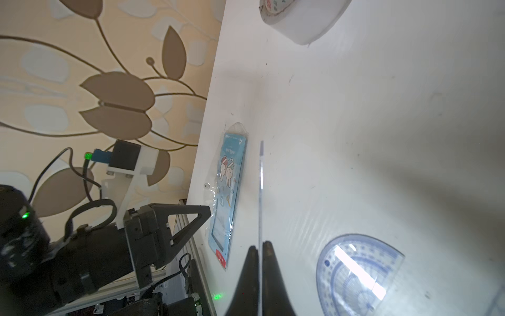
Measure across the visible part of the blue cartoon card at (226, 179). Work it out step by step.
Real span ≈ 21.8 cm
Edge pixels: (215, 255), (234, 134)
Span in pixels = √((234 - 215)² + (255 - 134)²) = 122 px
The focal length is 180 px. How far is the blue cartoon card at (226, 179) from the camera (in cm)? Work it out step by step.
Distance = focal length · real span / span in pixels = 180 · 21.8 / 122 = 32.2 cm
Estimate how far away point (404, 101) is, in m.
0.120
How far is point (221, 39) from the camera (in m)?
0.420
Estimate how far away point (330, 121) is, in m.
0.166
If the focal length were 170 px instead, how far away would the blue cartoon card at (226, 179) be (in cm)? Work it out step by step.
Distance = focal length · real span / span in pixels = 170 · 21.8 / 122 = 30.4 cm
